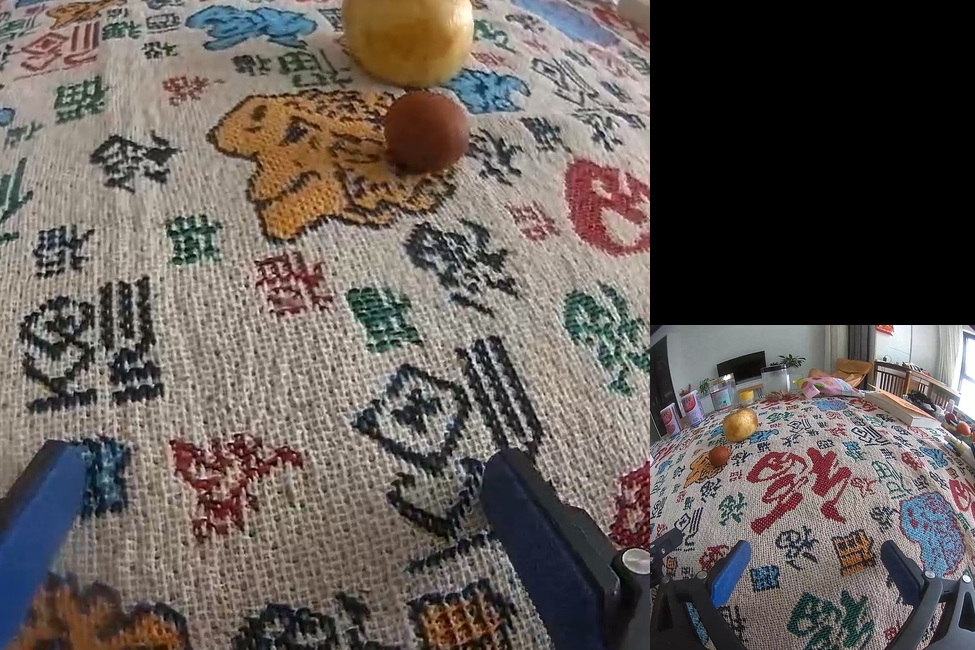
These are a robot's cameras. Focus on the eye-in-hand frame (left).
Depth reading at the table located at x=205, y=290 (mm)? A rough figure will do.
144
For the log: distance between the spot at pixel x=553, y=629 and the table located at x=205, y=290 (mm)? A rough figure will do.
122
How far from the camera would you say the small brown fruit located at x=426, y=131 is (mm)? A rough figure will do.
172
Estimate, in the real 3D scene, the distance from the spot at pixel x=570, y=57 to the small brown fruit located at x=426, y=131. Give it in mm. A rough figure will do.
206
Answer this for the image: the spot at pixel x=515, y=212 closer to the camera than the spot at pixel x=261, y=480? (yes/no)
no
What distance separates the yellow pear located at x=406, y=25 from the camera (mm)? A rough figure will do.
194
